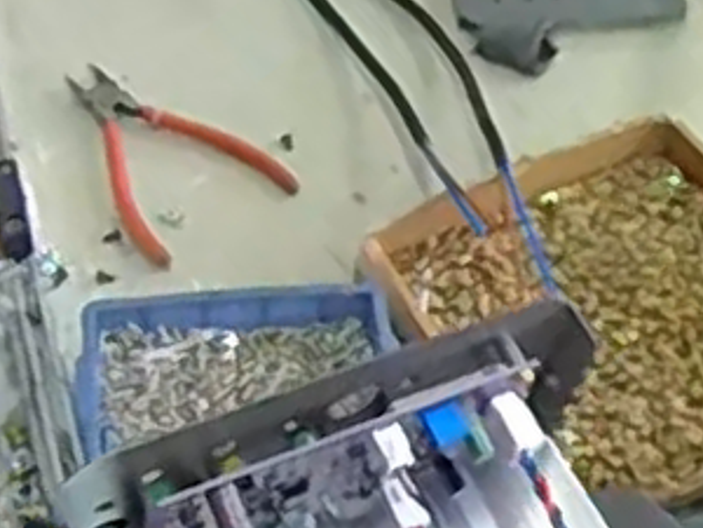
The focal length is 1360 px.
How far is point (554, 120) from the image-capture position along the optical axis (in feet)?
2.703

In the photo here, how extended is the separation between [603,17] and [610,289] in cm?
25.3

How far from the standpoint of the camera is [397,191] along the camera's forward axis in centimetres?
80.1

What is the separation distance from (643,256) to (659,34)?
0.753 ft

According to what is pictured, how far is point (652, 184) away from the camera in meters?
0.753

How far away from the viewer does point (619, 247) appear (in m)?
0.728

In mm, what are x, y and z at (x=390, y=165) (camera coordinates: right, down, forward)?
(23, -59, 811)

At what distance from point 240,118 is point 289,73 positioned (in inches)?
1.78

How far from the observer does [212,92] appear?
0.810 meters

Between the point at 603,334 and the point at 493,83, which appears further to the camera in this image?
the point at 493,83

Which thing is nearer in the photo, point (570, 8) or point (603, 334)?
point (603, 334)

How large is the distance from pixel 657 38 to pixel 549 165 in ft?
0.634

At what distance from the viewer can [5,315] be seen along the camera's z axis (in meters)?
0.668

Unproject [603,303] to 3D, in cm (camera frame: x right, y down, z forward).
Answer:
(13.1, 2.0, 71.2)

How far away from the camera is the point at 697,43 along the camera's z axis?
2.886 feet

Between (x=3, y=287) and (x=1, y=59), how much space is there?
201 mm

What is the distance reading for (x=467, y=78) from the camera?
2.779 ft

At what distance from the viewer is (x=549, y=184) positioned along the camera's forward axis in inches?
29.44

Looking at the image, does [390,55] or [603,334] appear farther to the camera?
[390,55]

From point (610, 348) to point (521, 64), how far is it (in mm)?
231

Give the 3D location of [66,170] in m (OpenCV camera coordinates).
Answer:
(-0.162, -0.053, 0.772)
